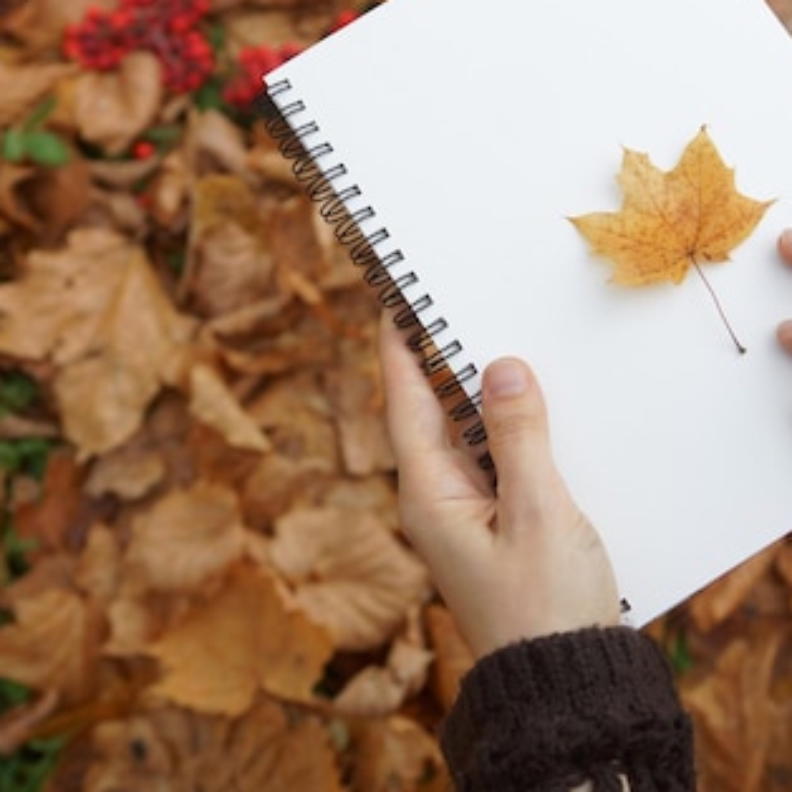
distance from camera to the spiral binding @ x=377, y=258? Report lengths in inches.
Looks like 21 inches.
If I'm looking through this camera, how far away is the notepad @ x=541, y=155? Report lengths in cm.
I'd say 53 centimetres.
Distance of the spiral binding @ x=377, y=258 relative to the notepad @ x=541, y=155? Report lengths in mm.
Looks like 66 millimetres.
